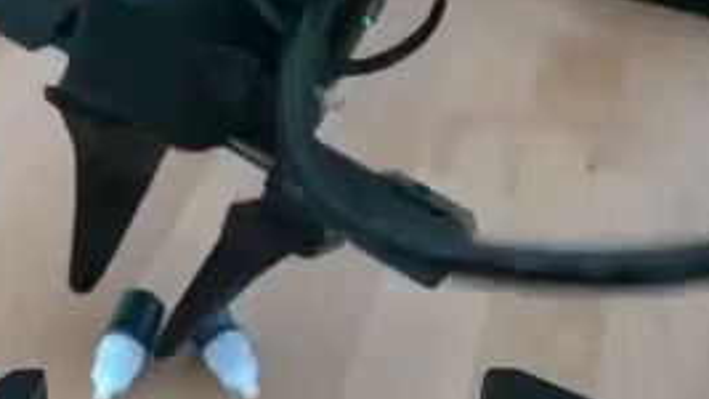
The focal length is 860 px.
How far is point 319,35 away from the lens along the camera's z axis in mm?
254

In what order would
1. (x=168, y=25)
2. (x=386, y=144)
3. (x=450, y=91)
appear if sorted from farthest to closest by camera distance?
(x=450, y=91), (x=386, y=144), (x=168, y=25)

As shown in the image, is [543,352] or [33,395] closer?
[33,395]

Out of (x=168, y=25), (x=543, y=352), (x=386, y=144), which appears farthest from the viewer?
(x=386, y=144)

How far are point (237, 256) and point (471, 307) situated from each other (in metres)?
0.139

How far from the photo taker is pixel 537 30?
0.567 meters

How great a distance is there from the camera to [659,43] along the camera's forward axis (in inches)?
22.84

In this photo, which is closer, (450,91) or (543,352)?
(543,352)

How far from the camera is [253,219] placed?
279 mm

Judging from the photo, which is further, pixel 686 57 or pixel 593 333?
pixel 686 57

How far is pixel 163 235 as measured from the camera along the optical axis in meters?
0.383

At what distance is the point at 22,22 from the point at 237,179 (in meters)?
0.156

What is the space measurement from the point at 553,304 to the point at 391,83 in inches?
6.46

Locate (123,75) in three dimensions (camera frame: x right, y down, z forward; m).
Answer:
(-0.064, -0.034, 0.232)

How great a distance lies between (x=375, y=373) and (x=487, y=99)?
0.681 ft

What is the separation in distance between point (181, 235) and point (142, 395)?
8.8cm

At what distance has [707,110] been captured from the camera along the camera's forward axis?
0.536m

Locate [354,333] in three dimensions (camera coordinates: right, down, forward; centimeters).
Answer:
(-0.1, 5.6, 36.5)

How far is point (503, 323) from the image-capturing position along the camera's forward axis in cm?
38.5

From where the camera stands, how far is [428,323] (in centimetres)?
37.7

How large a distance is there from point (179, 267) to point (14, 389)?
281 millimetres

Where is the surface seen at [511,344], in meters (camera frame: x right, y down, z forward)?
(0.063, 0.061, 0.377)

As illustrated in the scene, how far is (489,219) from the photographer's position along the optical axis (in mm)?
433
